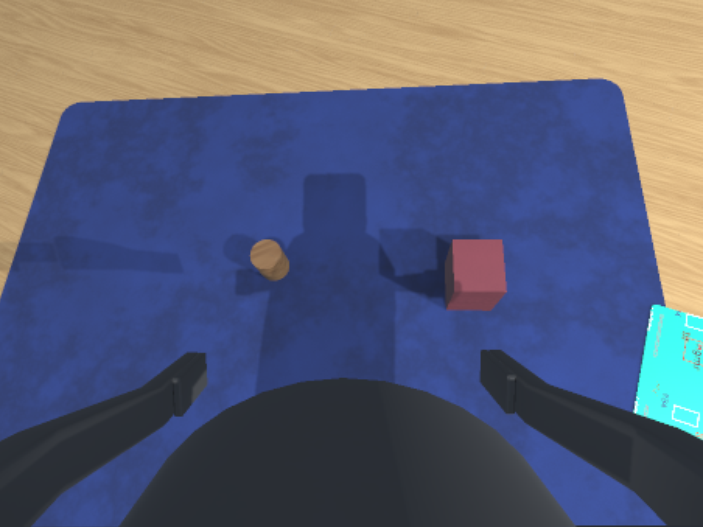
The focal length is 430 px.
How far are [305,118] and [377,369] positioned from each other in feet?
0.74

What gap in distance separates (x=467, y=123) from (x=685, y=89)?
173 millimetres

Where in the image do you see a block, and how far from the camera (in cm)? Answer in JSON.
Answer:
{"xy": [475, 274], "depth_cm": 27.0}

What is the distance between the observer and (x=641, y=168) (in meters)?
0.34

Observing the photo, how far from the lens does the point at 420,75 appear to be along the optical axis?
0.39 meters

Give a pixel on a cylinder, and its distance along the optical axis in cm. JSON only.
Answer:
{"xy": [269, 260], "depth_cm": 30.7}

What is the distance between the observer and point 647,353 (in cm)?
28.8

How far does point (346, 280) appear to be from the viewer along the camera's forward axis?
32.5 cm

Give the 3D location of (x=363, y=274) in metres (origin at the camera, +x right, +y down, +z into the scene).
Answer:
(0.008, 0.009, 0.326)

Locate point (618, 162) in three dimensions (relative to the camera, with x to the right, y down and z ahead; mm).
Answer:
(204, -76, 340)

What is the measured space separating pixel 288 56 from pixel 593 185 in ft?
0.96

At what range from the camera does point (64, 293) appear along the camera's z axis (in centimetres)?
34.3

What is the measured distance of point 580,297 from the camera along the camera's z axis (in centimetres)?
30.5

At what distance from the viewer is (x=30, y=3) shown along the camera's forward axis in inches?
18.94

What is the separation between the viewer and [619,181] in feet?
1.09

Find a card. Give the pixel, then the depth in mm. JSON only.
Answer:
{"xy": [691, 375], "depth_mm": 281}
